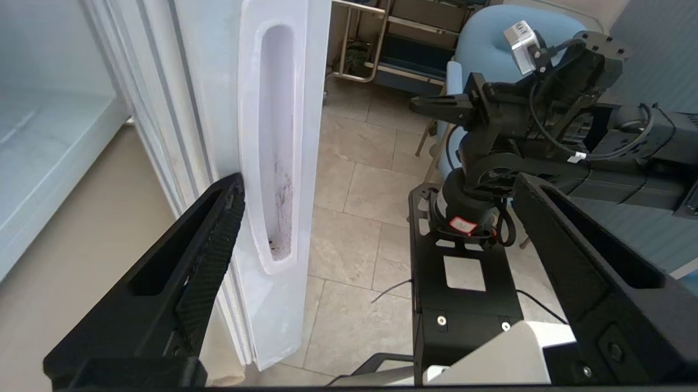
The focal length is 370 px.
How much distance separates the camera from the spot at column 49, row 299?
=> About 32.1 cm.
What's the depth to the spot at column 57, row 318?
=> 31.2 cm or so.
From the camera, how far is the spot at column 36, row 39?
=> It's 37.7 cm away.
From the camera's point of view, is the spot at column 23, row 52 or the spot at column 8, row 203 farther away?
=> The spot at column 23, row 52 is further away.
farther from camera: the spot at column 103, row 152 or the spot at column 75, row 296?
=> The spot at column 103, row 152 sits farther back.
